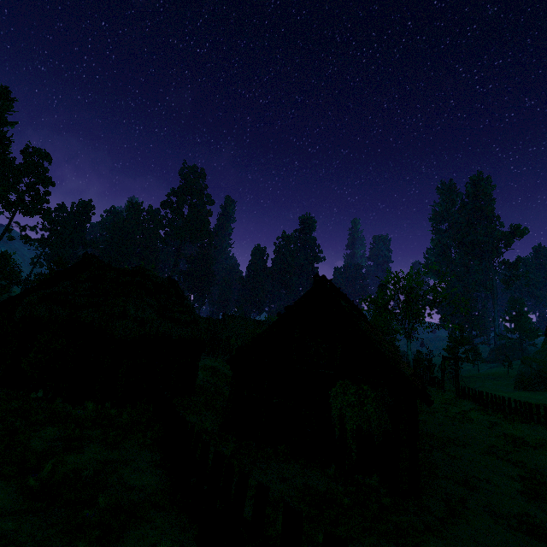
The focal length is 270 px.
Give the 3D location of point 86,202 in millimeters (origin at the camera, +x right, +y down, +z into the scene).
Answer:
(-51424, -19652, 75312)

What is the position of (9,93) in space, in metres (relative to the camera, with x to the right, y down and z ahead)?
(-44.38, -30.28, 46.03)

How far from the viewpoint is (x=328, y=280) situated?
14336 millimetres

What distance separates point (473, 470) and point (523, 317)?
75.6 meters

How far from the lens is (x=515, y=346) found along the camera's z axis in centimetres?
7494

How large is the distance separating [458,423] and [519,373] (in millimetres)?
31854

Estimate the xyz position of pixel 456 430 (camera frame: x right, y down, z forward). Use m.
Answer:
(13.11, 11.22, 19.56)

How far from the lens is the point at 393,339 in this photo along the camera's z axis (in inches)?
2334

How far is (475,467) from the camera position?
43.8 ft

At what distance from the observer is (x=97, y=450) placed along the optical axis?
6781 millimetres

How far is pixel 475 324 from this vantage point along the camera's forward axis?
7825cm

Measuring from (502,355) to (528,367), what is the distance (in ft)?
143

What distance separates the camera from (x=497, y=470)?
1343cm

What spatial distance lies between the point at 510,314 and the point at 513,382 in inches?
1304

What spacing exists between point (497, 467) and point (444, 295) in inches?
1006

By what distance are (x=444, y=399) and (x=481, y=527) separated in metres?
20.9

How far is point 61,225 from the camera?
65062 mm

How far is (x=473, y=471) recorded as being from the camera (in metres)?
12.8
